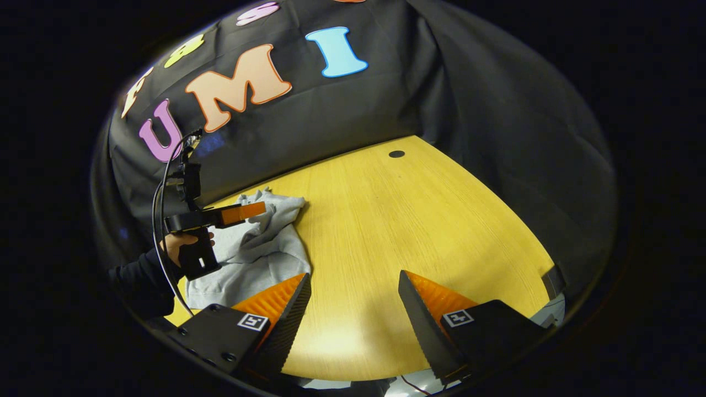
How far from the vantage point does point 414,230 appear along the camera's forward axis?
1.054 feet

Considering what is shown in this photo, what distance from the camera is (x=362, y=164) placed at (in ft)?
1.92

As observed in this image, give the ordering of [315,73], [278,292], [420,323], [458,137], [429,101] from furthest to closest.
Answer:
[458,137] > [429,101] > [315,73] > [278,292] > [420,323]

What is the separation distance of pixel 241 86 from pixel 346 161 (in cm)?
53.3

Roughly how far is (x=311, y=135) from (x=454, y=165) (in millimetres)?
504

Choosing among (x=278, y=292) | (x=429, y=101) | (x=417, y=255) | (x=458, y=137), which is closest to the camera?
(x=278, y=292)

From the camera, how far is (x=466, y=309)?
65 mm

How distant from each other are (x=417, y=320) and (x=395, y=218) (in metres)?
0.28

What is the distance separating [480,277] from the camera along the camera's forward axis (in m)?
0.21

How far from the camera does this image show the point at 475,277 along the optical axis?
0.692 feet

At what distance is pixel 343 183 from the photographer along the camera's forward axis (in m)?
0.52

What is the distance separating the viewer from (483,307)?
0.06m

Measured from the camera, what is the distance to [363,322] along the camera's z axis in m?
0.21

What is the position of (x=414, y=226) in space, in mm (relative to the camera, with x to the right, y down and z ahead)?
(119, 52, 330)

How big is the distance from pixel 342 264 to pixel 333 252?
0.04 metres

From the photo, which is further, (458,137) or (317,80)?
(458,137)

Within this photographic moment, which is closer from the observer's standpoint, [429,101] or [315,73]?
[315,73]

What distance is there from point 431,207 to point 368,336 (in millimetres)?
303

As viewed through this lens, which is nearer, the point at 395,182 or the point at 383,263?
the point at 383,263

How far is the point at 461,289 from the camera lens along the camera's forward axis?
205 mm

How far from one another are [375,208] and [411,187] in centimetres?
11.3

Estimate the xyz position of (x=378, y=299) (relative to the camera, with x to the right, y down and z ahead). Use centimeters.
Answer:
(3.8, 16.8, 23.3)

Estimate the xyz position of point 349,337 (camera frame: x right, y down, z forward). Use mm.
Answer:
(-6, 224, 189)
